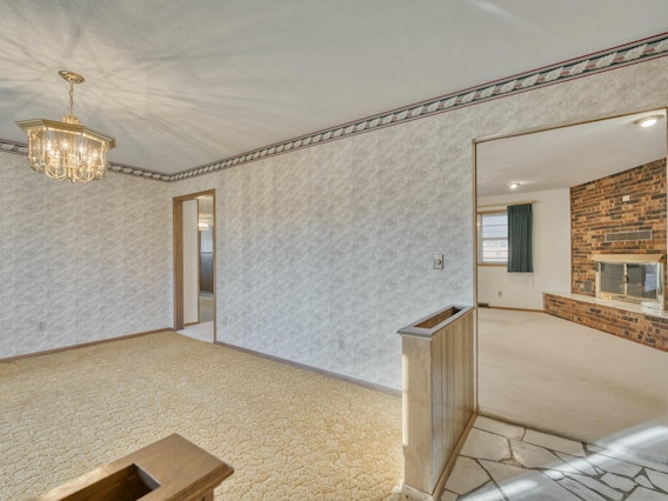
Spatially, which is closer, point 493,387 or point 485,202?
point 493,387

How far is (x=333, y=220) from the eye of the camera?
3475mm

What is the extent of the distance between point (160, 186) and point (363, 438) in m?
4.87

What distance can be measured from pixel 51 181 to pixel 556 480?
19.2 ft

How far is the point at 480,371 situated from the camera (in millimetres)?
3610

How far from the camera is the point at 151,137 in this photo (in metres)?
3.73

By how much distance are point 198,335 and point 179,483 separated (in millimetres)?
4800

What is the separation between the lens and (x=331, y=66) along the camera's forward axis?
235 centimetres

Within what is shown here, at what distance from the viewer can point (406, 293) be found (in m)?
3.00

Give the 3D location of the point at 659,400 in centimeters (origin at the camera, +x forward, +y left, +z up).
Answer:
(280, -280, -129)

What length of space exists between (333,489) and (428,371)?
87 centimetres

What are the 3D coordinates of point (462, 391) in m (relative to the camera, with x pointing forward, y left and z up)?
(2.32, -0.91, -0.99)

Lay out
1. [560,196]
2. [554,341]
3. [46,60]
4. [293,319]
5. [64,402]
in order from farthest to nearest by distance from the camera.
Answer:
[560,196], [554,341], [293,319], [64,402], [46,60]

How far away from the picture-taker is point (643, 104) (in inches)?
81.4

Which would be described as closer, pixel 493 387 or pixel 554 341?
pixel 493 387

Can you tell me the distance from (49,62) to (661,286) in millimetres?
7234

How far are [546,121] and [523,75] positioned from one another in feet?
1.26

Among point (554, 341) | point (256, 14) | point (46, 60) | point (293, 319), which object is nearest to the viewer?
point (256, 14)

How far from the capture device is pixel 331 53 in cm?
219

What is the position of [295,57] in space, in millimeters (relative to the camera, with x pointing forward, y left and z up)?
(2238, 254, 1301)

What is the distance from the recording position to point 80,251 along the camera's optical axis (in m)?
4.52

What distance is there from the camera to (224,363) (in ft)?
12.6

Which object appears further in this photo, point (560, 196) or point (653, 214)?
point (560, 196)
